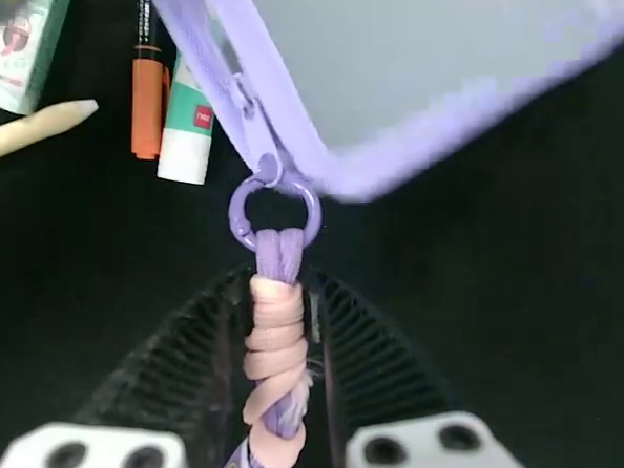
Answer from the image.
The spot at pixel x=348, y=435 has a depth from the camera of 8.1 cm.
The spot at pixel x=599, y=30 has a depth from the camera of 21.5 cm.
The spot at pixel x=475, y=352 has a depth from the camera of 24.7 cm.
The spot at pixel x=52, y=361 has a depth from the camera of 21.9 cm.
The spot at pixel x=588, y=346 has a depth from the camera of 25.6 cm.
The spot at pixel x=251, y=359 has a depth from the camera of 11.3 cm.
